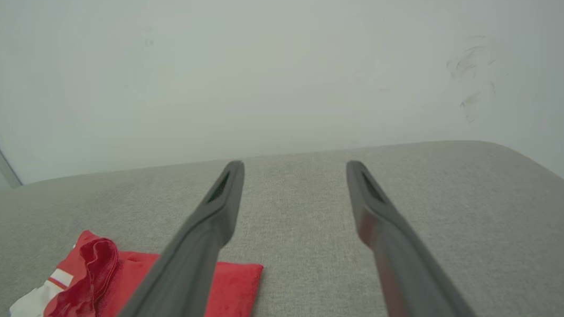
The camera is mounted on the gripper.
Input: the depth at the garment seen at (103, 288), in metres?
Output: 0.236 m
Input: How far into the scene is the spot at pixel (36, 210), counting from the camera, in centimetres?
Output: 45.1 cm
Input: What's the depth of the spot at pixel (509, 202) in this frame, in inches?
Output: 11.5 in
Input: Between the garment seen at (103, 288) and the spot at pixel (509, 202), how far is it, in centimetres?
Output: 44.5 cm
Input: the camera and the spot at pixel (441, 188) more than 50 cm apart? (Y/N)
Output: N
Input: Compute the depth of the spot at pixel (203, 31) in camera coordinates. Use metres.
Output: 0.599 m
